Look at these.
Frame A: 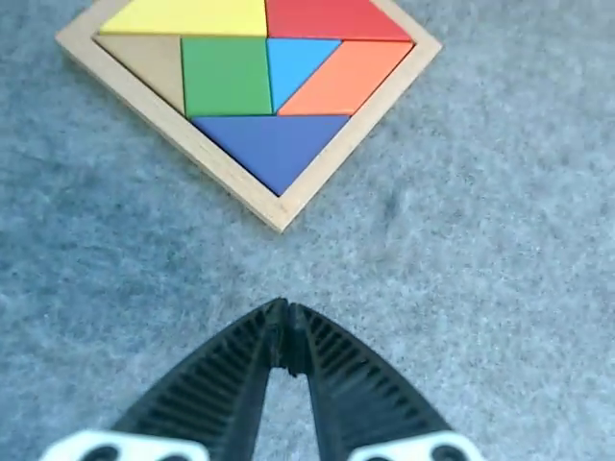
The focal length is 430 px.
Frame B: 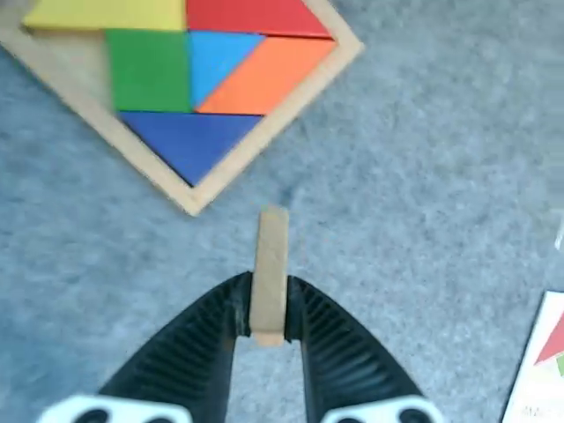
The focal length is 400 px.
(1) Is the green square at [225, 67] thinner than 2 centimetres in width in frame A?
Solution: No.
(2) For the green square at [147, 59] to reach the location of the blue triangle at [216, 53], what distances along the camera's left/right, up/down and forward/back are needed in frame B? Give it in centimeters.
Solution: 3.1 centimetres to the right, 0.4 centimetres up, 0.3 centimetres forward.
